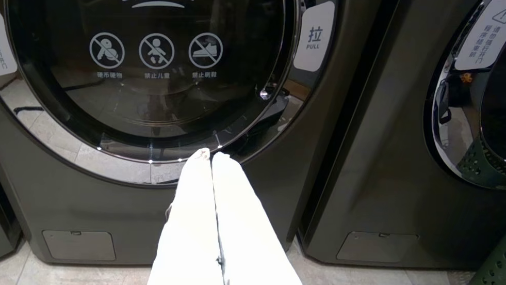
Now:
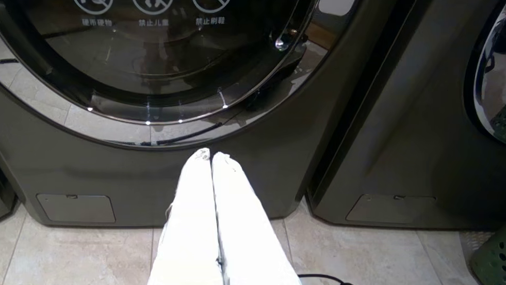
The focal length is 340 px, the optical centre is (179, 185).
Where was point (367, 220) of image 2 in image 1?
[357, 259]
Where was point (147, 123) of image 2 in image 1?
[150, 161]
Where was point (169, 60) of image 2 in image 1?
[169, 109]
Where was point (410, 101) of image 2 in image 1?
[381, 144]
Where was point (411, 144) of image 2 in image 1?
[388, 184]
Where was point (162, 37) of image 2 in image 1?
[163, 90]
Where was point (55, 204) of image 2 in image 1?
[59, 241]
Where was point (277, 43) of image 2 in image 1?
[262, 94]
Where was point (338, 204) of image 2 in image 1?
[327, 243]
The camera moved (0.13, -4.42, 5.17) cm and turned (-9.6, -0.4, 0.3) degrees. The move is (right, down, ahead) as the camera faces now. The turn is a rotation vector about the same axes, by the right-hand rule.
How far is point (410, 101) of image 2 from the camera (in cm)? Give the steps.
Match in image 1: (381, 144)
Lens distortion: small
Without the rotation = (381, 144) rotated by (9.6, 0.4, -0.3) degrees = (391, 83)
Parallax in x = 391 − 410 = -19 px
Pixels from centre = 391 − 179 = 212 px
Depth = (focal length × move right − pixels from centre × move ahead) / parallax = (340 × 0.13 − 212 × 5.17) / (-19) = (44.2 − 1096.04) / (-19) = -1051.84 / (-19) = 55.4 cm
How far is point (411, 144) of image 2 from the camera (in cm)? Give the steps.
Match in image 1: (388, 184)
Lens distortion: small
Without the rotation = (388, 184) rotated by (9.6, 0.4, -0.3) degrees = (394, 125)
Parallax in y = 125 − 144 = -19 px
Pixels from centre = 125 − 185 = -60 px
Depth = (focal length × move down − pixels from centre × move ahead) / parallax = (340 × (-4.42) − (-60) × 5.17) / (-19) = (-1502.8 − (-310.2)) / (-19) = -1192.6 / (-19) = 62.8 cm
